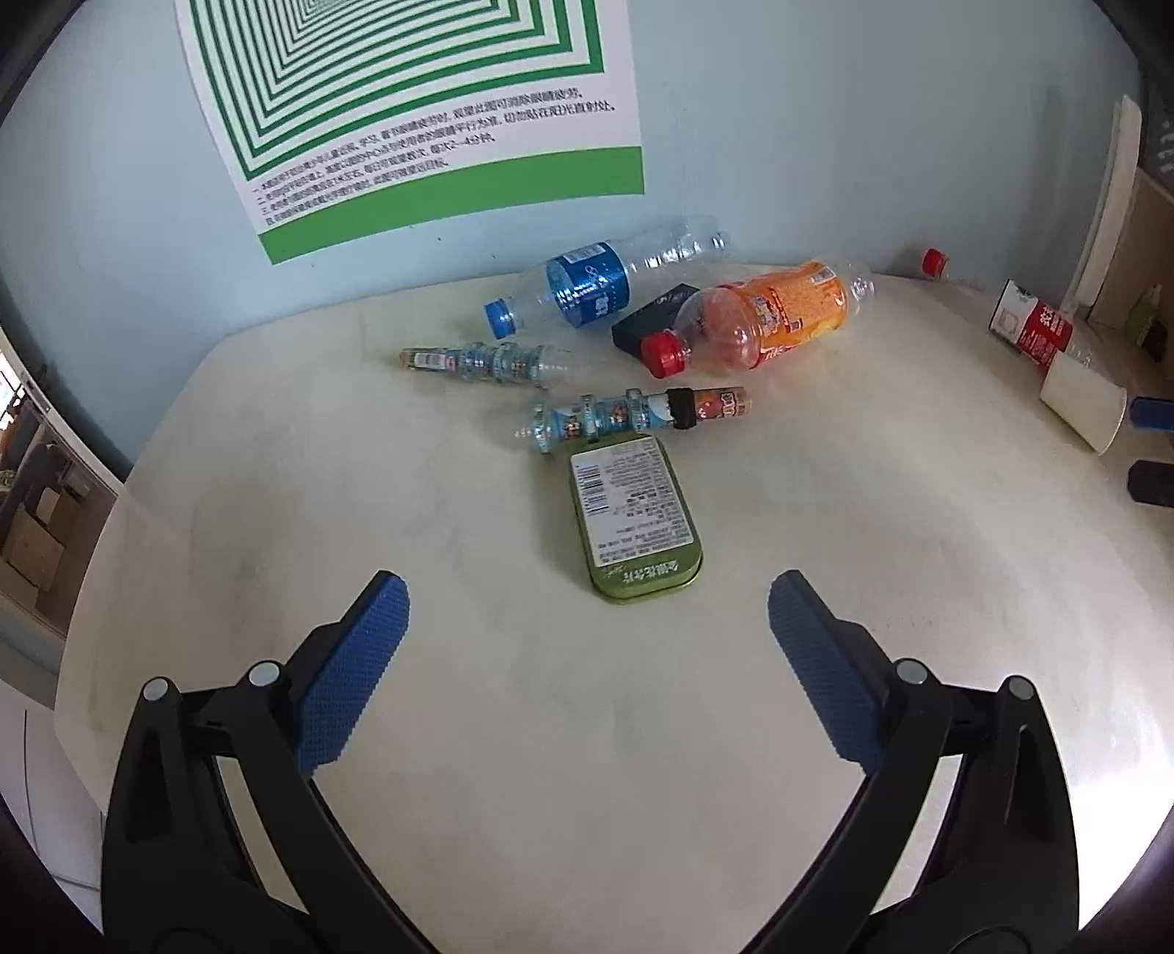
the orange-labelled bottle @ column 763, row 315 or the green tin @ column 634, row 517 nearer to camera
the green tin
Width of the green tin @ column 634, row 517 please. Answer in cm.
5.6 cm
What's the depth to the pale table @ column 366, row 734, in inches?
7.6 in
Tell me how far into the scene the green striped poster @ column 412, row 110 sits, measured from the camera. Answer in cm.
31.5 cm
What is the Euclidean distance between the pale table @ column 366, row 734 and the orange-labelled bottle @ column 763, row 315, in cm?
34.9 cm
